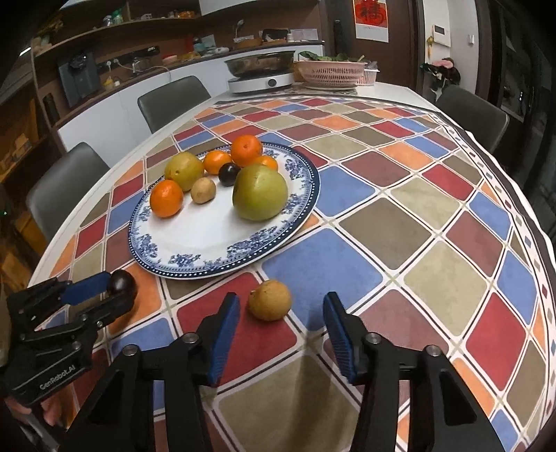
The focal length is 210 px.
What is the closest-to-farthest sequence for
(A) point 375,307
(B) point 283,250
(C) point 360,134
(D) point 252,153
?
(A) point 375,307 → (B) point 283,250 → (D) point 252,153 → (C) point 360,134

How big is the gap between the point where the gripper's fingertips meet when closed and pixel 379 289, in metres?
0.07

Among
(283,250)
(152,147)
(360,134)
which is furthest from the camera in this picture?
(152,147)

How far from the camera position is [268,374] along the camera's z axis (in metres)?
0.11

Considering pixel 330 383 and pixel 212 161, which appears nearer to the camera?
pixel 330 383

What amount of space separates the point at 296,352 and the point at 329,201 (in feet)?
0.46

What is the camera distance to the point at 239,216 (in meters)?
0.20

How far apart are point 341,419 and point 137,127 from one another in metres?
1.30

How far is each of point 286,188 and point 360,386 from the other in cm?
15.4

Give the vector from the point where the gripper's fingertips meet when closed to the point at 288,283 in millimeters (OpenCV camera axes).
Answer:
(4, -5, 21)

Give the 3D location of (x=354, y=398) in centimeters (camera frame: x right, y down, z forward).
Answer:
(4.2, 9.2, 9.4)

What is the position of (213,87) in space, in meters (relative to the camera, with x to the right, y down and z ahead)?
(-0.547, -1.227, 1.352)

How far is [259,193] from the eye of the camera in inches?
6.31

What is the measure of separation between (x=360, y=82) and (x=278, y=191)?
807 millimetres

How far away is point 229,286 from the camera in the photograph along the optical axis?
15.4cm

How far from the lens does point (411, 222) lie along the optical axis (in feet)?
0.57

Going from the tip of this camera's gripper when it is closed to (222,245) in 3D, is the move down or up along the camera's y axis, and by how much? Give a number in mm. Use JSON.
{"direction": "up", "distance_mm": 32}

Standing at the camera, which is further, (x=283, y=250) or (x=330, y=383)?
(x=283, y=250)

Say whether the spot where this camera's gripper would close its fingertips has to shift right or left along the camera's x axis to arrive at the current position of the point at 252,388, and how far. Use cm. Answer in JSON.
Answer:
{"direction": "left", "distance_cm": 1.8}

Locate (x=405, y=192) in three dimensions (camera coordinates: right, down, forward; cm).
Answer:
(13.4, -5.1, 20.1)

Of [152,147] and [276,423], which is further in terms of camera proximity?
[152,147]

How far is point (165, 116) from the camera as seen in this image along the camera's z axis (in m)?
0.67

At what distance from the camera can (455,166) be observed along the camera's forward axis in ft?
0.77

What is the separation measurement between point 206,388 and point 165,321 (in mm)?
61

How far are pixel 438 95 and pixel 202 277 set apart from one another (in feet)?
7.07

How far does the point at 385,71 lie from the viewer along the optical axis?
4.778 feet

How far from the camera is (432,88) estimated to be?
3.910 feet
